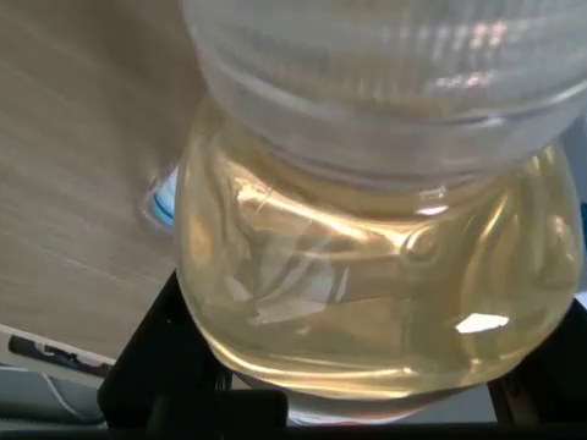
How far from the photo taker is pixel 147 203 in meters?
0.387

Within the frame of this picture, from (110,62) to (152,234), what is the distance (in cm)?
19.0

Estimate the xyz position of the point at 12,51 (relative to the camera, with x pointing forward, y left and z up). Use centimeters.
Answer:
(36.4, 25.4, 15.3)

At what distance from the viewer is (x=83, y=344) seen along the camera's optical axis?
1.045 feet

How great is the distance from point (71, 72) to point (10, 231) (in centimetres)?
17.0

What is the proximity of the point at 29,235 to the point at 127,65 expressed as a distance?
0.210 m

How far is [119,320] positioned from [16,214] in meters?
0.117

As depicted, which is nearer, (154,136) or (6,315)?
(6,315)

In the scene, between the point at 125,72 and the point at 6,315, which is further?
the point at 125,72

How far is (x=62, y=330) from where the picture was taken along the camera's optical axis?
0.314m

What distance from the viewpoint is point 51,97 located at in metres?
0.370

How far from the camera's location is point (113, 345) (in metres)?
0.329

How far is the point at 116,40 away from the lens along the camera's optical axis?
0.431 metres

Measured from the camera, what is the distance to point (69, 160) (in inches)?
14.15

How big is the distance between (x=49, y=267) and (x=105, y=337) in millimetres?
73

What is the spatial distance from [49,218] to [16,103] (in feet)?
0.357

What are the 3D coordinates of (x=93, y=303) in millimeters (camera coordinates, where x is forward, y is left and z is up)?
(331, 164, -69)

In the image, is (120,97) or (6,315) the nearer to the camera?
(6,315)

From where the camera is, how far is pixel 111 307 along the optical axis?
13.31 inches

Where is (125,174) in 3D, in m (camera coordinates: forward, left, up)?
(0.385, 0.161, 0.044)

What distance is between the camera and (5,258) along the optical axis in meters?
0.308
